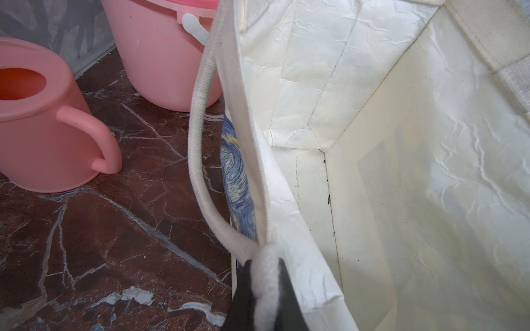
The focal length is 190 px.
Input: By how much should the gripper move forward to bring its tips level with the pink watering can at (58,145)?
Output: 10.7 centimetres
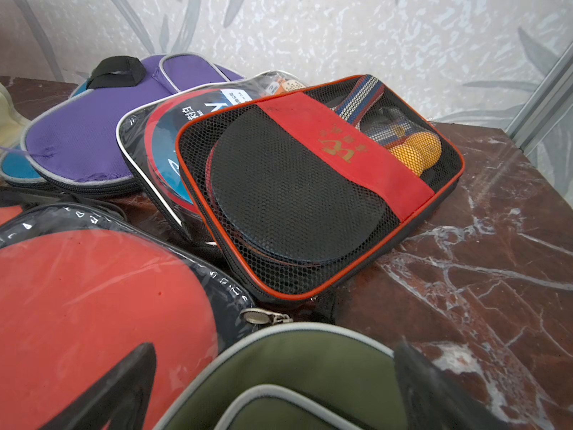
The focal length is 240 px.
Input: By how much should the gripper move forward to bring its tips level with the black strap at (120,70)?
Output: 25.8 centimetres
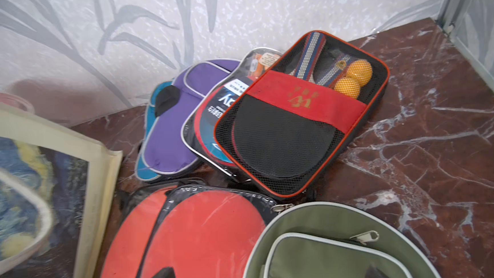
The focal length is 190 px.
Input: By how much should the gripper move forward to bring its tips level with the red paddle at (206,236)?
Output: 12.0 centimetres
